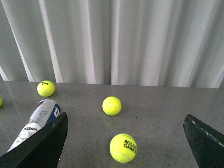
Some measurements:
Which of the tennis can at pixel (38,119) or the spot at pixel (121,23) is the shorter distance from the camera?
tennis can at pixel (38,119)
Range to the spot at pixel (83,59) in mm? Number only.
673
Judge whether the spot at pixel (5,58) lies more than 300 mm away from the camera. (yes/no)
Yes
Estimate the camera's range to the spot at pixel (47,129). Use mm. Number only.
79
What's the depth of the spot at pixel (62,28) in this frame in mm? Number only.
595
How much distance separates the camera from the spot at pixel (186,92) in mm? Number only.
650
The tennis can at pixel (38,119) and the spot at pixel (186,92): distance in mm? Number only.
617
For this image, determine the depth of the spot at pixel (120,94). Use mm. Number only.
634
